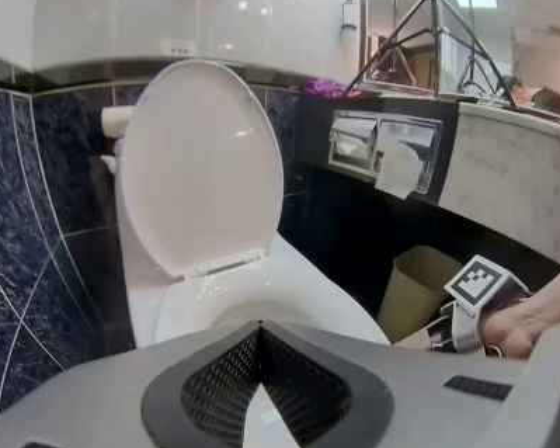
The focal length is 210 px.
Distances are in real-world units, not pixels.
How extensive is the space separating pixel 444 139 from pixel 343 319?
0.422 m

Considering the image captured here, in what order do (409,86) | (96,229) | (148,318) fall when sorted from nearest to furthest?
(148,318)
(96,229)
(409,86)

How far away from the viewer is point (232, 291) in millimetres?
414

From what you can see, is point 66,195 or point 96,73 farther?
point 66,195

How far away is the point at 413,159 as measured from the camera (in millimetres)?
446

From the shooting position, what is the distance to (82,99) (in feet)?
1.156

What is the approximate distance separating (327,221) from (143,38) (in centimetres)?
104.2

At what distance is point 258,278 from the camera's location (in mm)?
444

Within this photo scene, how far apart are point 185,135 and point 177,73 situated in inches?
5.08

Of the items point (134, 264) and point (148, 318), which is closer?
point (148, 318)

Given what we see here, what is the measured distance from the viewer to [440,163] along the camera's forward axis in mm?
405

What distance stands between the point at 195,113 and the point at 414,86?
98.5 cm

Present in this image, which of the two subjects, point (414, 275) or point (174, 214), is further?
point (414, 275)

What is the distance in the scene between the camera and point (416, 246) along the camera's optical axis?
2.539 ft

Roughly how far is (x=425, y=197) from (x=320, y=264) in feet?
2.575

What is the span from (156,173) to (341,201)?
2.849ft

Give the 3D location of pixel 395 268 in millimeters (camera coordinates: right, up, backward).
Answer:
(387, -151, -672)

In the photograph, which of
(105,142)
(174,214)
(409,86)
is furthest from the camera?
(409,86)

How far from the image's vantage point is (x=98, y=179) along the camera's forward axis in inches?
18.17

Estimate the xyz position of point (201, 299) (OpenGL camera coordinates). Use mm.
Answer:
(-146, -145, -373)

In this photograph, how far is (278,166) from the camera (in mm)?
502

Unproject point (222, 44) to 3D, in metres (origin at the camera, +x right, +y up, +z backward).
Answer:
(-0.158, 0.531, -0.491)

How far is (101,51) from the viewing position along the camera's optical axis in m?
0.327
